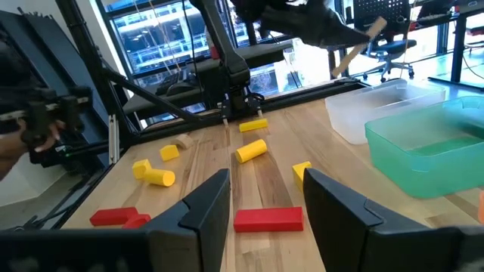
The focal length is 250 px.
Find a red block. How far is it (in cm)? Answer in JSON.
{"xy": [281, 219], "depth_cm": 31.2}
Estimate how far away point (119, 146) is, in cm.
70.3
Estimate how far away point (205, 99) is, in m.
1.053
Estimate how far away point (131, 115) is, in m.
0.860
